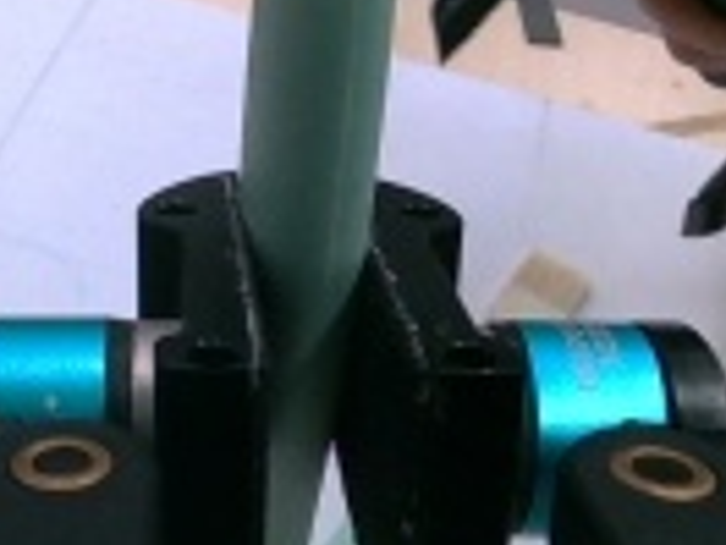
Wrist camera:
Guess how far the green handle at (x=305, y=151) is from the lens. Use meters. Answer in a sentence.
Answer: From where the picture was taken, the green handle at (x=305, y=151) is about 0.093 meters away.
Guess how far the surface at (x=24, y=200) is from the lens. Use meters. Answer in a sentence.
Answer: From where the picture was taken, the surface at (x=24, y=200) is about 0.536 meters away.
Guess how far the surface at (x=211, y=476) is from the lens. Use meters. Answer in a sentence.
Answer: From where the picture was taken, the surface at (x=211, y=476) is about 0.082 meters away.
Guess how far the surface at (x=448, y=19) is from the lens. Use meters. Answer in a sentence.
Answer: From where the picture was taken, the surface at (x=448, y=19) is about 0.383 meters away.
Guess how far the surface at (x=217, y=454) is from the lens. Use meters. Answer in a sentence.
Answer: From where the picture was taken, the surface at (x=217, y=454) is about 0.081 meters away.
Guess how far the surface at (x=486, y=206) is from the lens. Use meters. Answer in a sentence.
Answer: From where the picture was taken, the surface at (x=486, y=206) is about 0.593 meters away.
